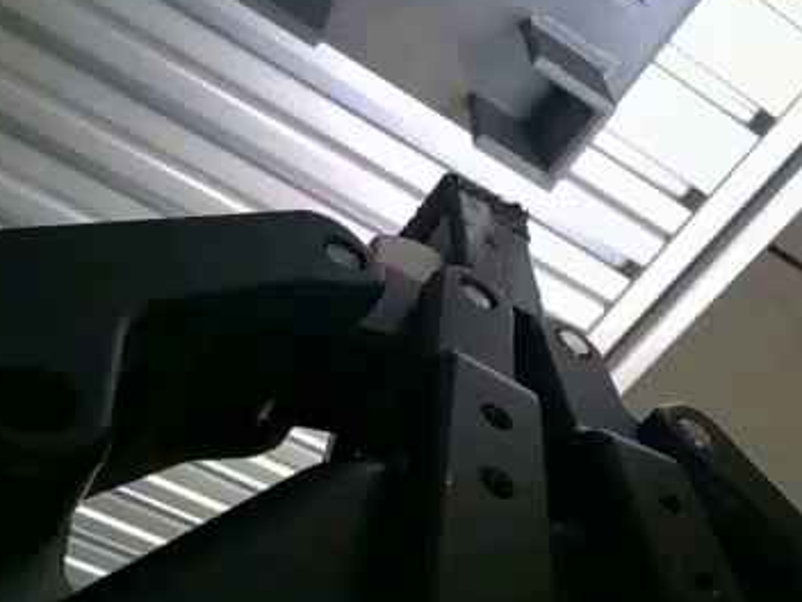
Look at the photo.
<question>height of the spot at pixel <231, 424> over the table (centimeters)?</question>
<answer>It's 24.4 cm up.</answer>
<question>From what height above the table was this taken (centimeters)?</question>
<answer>The camera is at 32.2 cm.</answer>
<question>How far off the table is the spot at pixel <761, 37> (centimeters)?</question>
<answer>It's 0.0 cm up.</answer>
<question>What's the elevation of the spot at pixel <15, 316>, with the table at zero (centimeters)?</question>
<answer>Its height is 26.0 cm.</answer>
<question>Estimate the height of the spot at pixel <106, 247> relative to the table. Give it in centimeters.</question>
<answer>It's 24.5 cm up.</answer>
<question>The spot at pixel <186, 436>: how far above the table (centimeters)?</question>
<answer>Its height is 24.8 cm.</answer>
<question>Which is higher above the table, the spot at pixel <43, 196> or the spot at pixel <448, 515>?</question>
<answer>It's the spot at pixel <448, 515>.</answer>
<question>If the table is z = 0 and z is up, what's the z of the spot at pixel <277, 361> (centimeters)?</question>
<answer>It's 24.0 cm up.</answer>
